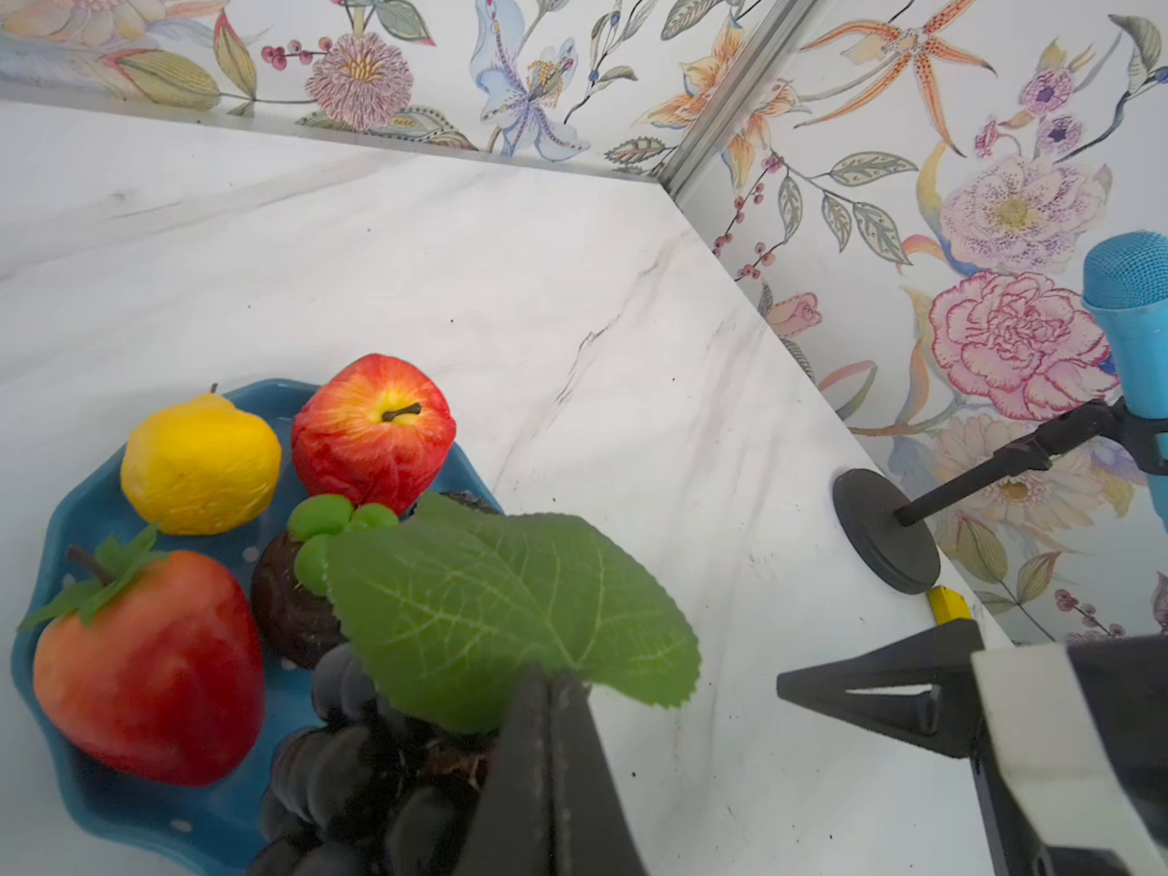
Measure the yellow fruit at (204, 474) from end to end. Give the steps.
Physical size ≈ 5.0 cm
Opposite edges: (178, 405), (226, 530)
Size in pixels = sqrt((226 - 178)^2 + (530 - 405)^2) = 134 px
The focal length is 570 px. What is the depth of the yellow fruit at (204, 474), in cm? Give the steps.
Distance from the camera = focal length * physical size / size in pixels = 570 * 5.0 / 134 = 21.3 cm
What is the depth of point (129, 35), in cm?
38.0
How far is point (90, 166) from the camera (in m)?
0.340
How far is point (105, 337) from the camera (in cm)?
28.6
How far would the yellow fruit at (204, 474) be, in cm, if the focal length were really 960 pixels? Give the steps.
Distance from the camera = focal length * physical size / size in pixels = 960 * 5.0 / 134 = 35.8 cm
